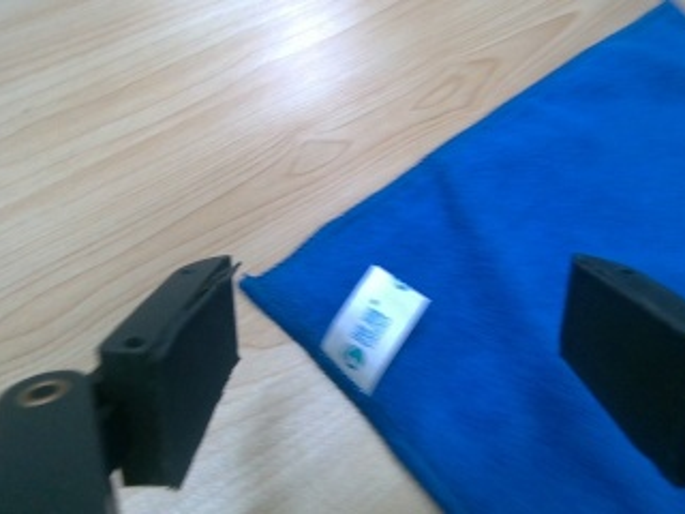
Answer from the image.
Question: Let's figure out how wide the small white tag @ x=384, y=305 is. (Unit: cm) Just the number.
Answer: 2.4

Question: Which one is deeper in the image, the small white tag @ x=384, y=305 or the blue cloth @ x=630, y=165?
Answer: blue cloth

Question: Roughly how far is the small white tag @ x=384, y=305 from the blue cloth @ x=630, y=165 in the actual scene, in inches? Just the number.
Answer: 5.2

